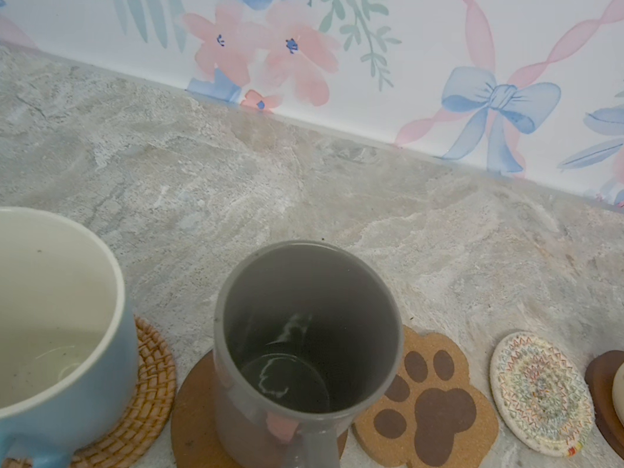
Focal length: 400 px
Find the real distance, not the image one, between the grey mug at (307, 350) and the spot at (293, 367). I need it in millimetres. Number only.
16
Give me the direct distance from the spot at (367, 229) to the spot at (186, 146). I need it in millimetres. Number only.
177
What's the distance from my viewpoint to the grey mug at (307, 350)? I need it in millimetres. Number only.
259
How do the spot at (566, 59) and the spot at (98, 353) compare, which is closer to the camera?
spot at (98, 353)
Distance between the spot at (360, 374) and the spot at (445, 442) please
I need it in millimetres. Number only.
118
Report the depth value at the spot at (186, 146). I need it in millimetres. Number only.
393
